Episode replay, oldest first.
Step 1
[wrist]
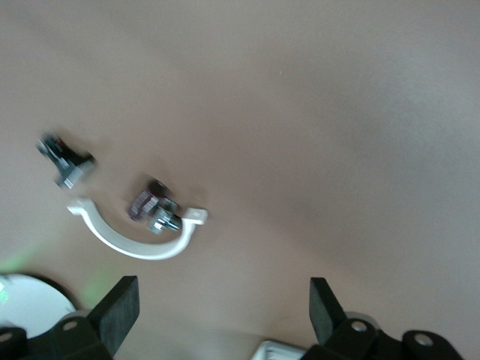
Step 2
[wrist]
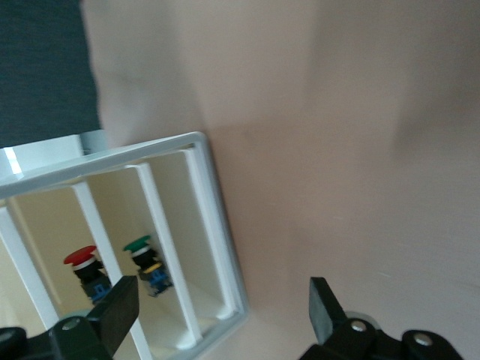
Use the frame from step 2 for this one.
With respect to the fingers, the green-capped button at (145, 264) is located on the left.
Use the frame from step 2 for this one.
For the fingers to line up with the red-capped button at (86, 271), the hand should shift 185 millimeters left.
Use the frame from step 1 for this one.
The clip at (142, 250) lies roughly 326 millimeters from the fingertips.
